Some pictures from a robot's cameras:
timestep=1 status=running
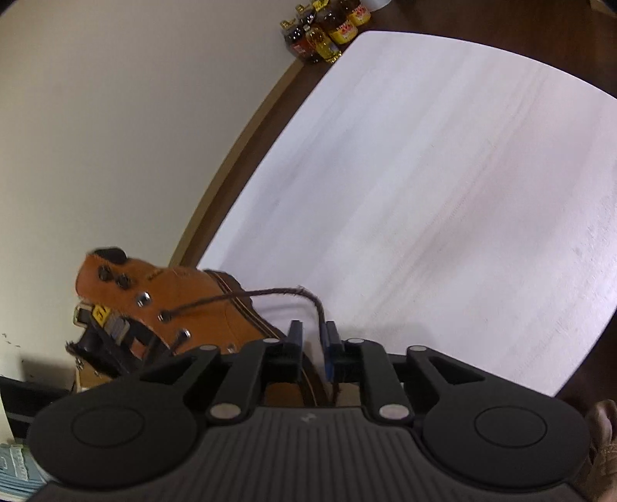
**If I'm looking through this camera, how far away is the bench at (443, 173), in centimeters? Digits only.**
18.5

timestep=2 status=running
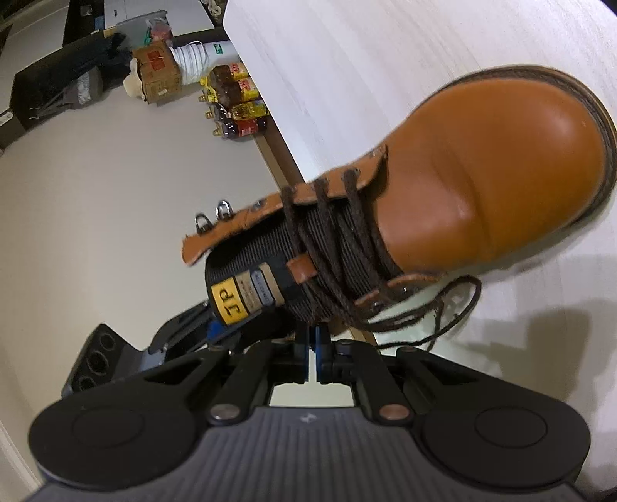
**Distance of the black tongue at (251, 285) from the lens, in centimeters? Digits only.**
16.5

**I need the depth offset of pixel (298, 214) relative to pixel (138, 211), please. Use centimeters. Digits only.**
-136.2

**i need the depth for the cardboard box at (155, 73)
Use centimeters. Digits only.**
134.0

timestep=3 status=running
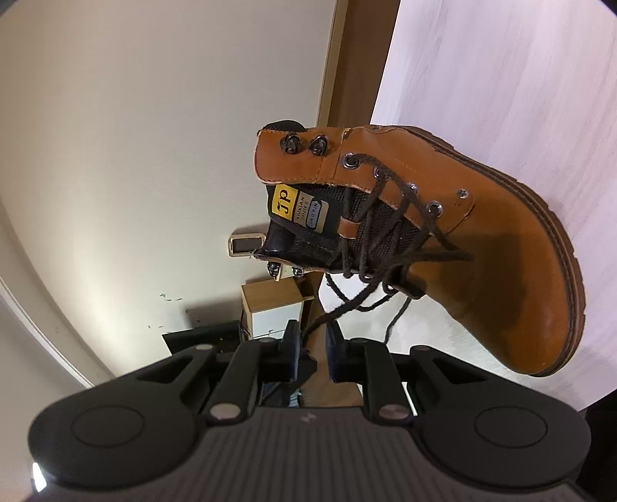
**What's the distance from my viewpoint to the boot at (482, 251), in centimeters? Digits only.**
13.7

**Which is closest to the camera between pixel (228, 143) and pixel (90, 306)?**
pixel (228, 143)

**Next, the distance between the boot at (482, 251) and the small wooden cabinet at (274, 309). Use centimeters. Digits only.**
216.7

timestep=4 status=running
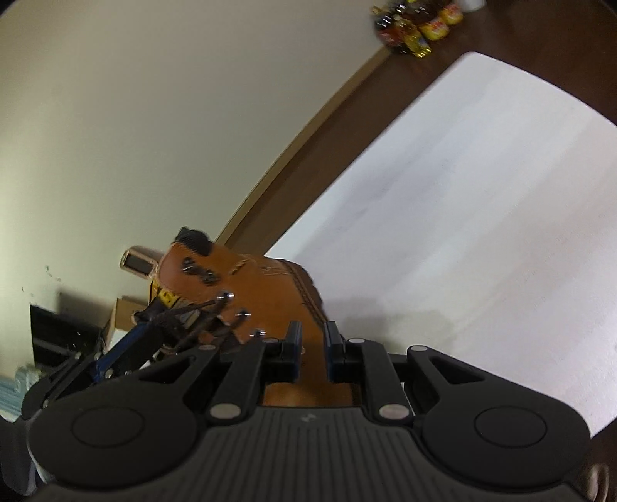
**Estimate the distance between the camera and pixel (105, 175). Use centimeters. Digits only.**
141.4

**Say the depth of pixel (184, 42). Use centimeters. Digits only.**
107.5

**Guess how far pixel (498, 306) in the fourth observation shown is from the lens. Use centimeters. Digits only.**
18.9

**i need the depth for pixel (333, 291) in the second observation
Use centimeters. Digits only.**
15.6

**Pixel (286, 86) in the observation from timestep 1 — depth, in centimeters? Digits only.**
160.5

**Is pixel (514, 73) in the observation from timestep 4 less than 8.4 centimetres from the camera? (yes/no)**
No

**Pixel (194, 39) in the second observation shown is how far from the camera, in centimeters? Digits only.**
143.7

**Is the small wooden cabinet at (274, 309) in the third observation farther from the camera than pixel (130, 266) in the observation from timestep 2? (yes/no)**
Yes

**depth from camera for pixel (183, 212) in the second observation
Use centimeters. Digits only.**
162.6

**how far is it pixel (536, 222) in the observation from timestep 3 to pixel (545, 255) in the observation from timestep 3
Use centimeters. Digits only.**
2.0

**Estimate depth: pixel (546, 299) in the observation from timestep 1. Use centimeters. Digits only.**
12.3

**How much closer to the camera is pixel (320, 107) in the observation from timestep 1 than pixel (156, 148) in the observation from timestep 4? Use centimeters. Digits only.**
115.8

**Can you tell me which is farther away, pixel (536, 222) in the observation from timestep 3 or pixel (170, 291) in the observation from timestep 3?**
pixel (170, 291) in the observation from timestep 3

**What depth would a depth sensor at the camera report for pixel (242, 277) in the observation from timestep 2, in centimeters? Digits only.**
16.6

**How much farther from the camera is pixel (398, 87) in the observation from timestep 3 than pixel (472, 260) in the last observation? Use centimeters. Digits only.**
4.3

